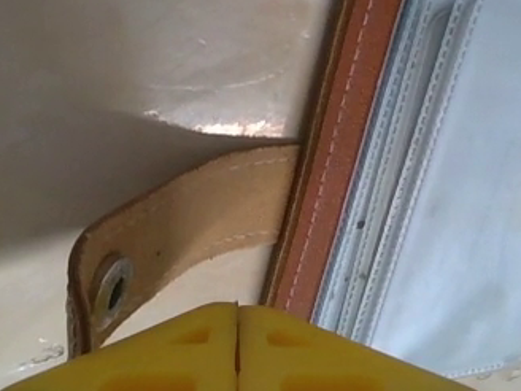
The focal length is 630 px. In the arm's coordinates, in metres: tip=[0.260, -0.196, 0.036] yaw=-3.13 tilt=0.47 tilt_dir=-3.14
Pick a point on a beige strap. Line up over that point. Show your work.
Beige strap: pixel (224, 205)
Going straight down, the gripper lands at: (183, 251)
Error right in the image ≈ 0.009 m
Error up in the image ≈ 0.007 m
Image right, in the arm's axes = (cos(yaw), sin(yaw)) = (cos(-3.13), sin(-3.13)) = (-1.000, -0.012)
Image up, in the arm's axes = (-sin(yaw), cos(yaw)) = (0.012, -1.000)
Move = error right * image right + error up * image up = 0.009 * (-1.000, -0.012) + 0.007 * (0.012, -1.000) = (-0.009, -0.007) m
Target = tip + move = (0.260, -0.196) + (-0.009, -0.007) = (0.251, -0.203) m
Length of the move = sqrt((-0.009)^2 + (-0.007)^2) = 0.011 m
Lined up before the move (within 0.02 m)? 0.011 < 0.02, so yes
